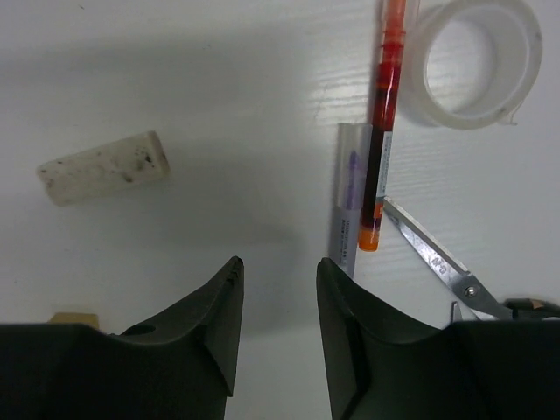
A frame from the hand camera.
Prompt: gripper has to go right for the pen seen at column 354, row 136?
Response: Yes

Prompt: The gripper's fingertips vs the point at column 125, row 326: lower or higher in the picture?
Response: Higher

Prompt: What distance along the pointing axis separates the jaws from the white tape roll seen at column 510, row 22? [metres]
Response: 0.059 m

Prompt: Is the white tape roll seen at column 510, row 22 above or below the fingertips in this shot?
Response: Above

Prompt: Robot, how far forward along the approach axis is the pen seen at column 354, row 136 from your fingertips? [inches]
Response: 1.9 in

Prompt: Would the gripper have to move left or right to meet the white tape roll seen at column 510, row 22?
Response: Right

